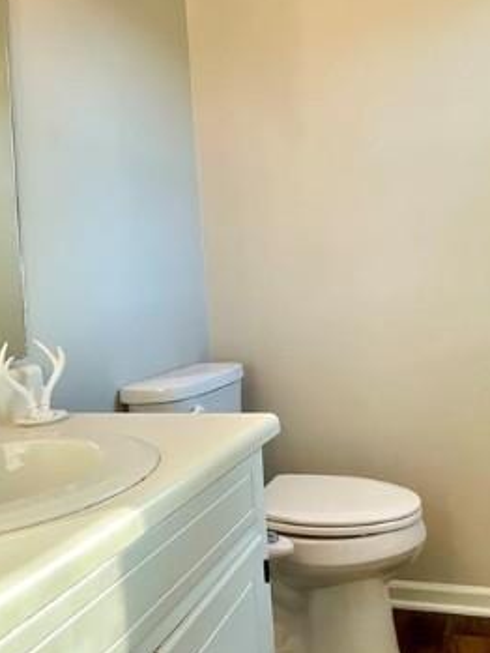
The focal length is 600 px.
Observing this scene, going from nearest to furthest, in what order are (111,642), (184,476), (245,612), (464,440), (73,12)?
(111,642) → (184,476) → (245,612) → (73,12) → (464,440)

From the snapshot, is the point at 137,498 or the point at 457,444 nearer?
the point at 137,498

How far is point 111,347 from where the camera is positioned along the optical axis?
158 cm

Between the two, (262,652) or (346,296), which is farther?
(346,296)

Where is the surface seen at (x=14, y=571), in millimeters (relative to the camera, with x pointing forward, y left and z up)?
(511, 187, -201)

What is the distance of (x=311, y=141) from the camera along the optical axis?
6.35 feet

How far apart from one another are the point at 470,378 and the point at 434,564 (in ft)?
1.99

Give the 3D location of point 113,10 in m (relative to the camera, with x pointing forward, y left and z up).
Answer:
(1.66, 0.35, 0.87)

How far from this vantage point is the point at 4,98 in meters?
1.27

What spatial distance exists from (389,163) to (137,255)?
83cm

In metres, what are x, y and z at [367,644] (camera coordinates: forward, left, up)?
(1.56, -0.33, -0.84)

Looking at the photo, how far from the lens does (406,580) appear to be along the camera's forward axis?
1.89 meters

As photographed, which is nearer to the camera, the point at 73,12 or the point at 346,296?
the point at 73,12

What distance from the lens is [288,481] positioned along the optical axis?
176 cm

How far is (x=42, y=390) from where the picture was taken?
1.24 meters

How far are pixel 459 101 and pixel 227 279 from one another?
94cm

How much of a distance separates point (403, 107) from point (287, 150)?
397 mm

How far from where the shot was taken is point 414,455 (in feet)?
6.13

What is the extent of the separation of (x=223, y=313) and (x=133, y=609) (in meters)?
1.48

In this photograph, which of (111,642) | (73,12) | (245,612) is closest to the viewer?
(111,642)

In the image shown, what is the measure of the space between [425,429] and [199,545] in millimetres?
1204

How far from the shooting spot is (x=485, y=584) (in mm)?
1823

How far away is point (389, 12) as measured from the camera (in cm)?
181
